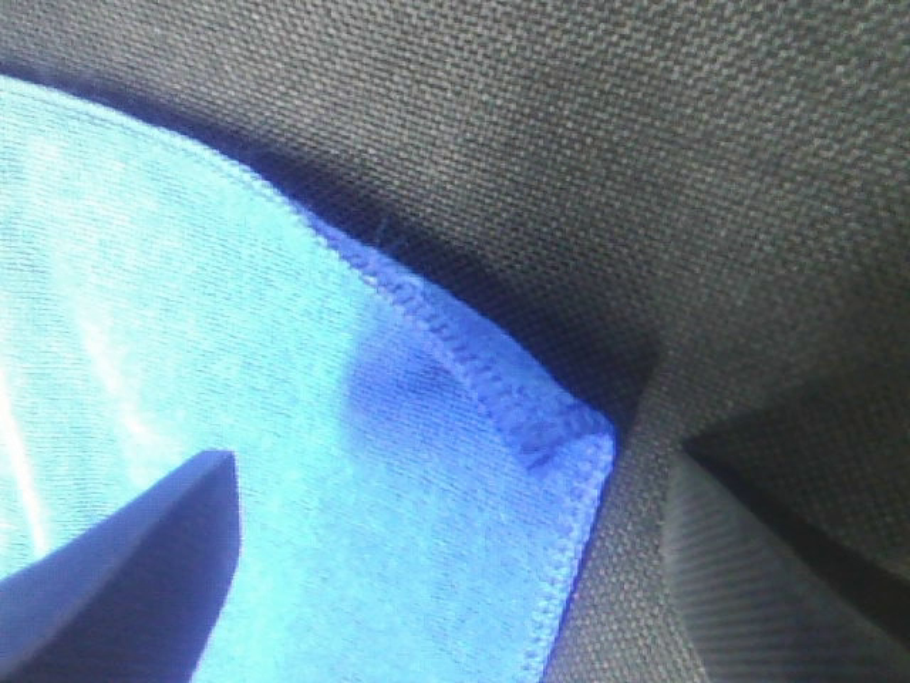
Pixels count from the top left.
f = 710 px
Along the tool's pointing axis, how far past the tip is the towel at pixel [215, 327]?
approximately 2.9 centimetres
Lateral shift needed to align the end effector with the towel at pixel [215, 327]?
left 4.6 centimetres
